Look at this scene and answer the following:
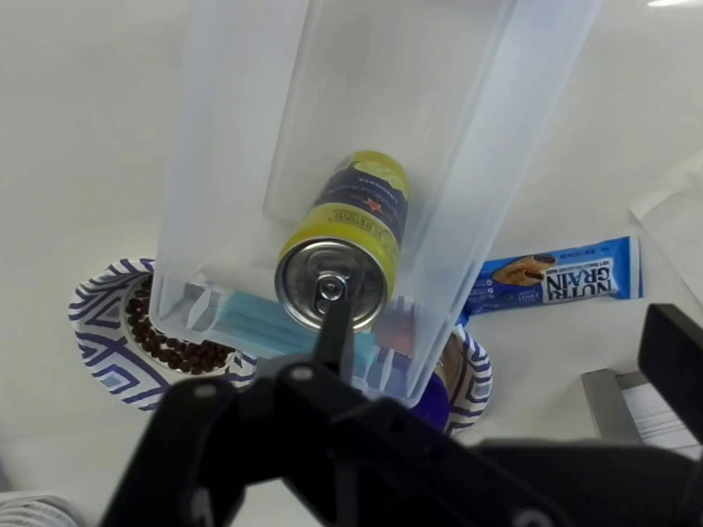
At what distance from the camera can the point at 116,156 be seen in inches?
16.21

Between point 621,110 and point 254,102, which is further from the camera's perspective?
point 254,102

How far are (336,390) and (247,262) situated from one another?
0.334m

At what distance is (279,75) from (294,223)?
0.106m

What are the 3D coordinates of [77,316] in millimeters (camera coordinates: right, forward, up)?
(-213, 438, -41)

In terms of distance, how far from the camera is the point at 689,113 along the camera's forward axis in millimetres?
329

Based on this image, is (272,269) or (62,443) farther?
(62,443)

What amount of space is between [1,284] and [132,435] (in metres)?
0.183

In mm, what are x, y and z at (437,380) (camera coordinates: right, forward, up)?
(63, 388, -85)

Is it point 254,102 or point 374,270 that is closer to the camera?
point 374,270

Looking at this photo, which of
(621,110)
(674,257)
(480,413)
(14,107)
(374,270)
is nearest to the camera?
(374,270)

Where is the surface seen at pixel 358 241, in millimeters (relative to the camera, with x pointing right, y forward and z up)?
(3, 248, 10)

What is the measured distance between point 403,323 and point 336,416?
25.5 cm

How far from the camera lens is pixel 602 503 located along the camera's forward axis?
80 millimetres

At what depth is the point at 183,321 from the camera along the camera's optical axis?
31.0 cm

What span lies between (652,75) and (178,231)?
30.0 cm

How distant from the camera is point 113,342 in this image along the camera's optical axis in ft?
1.530

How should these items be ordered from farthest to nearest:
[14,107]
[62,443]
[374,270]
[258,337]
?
[62,443] > [14,107] > [258,337] > [374,270]

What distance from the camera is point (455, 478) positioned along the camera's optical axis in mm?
76

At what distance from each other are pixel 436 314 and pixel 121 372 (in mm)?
305

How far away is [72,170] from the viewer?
16.67 inches

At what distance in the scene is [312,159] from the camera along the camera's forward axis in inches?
15.20

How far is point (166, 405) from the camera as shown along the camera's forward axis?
0.105 metres
